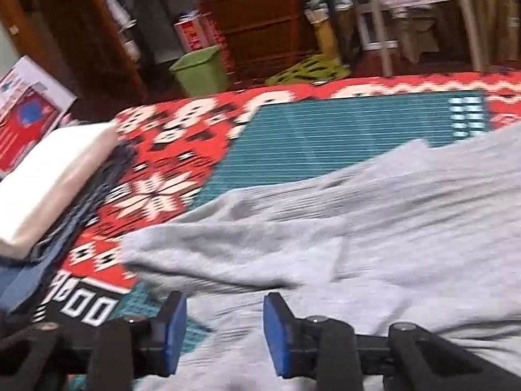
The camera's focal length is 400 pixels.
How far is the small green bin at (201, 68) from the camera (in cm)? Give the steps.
Physical span ≈ 25.5 cm
Opposite edges: (176, 80), (223, 67)
Apparent span = √((223 - 176)² + (80 - 67)²) = 49 px
Distance = focal length · physical span / apparent span = 400 · 25.5 / 49 = 208.2 cm
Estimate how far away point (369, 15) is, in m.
1.776
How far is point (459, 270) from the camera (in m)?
0.234
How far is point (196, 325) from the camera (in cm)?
28.6
